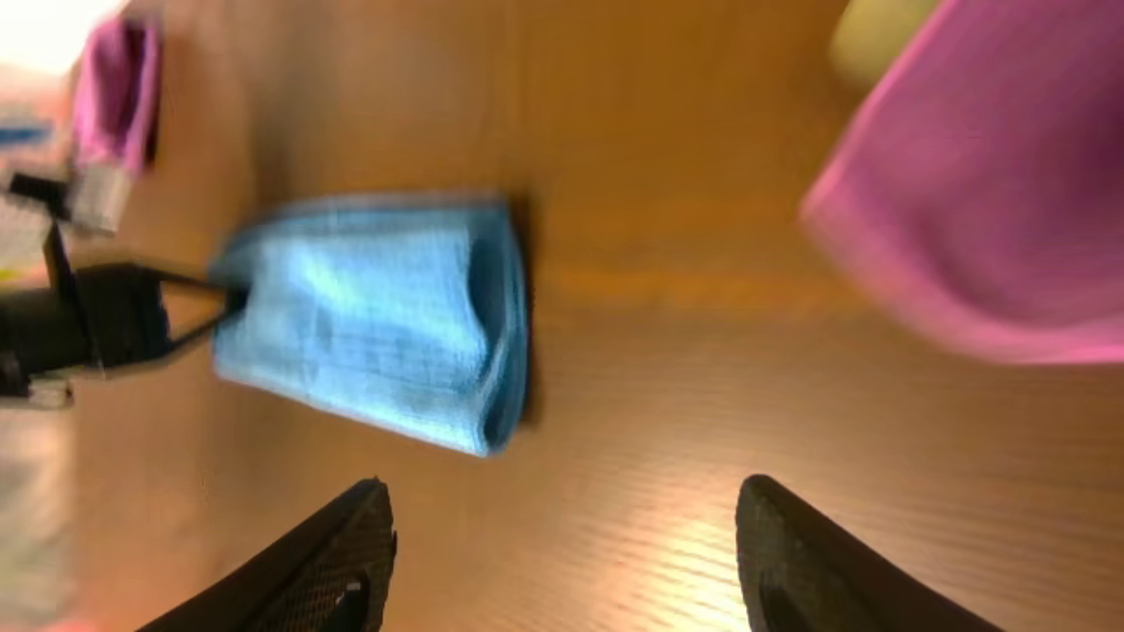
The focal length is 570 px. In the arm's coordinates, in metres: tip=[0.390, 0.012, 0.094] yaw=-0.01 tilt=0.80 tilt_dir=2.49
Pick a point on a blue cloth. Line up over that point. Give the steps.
Blue cloth: pixel (380, 316)
Spot straight below the gripper: (772, 431)
Offset right in the image: about -0.196 m
Offset up in the image: about 0.036 m
Image right, in the arm's axes = (cos(yaw), sin(yaw)) = (cos(-0.01), sin(-0.01)) = (1.000, -0.010)
Image up, in the arm's axes = (-sin(yaw), cos(yaw)) = (0.010, 1.000)
Move = offset right * image right + offset up * image up = -0.196 * (1.000, -0.010) + 0.036 * (0.010, 1.000) = (-0.196, 0.038) m
New position = tip + move = (0.390, 0.012) + (-0.196, 0.038) = (0.194, 0.050) m
Length of the move = sqrt((-0.196)^2 + 0.038^2) = 0.200 m
Lined up before the move (within 0.02 m)? 0.200 >= 0.02, so no
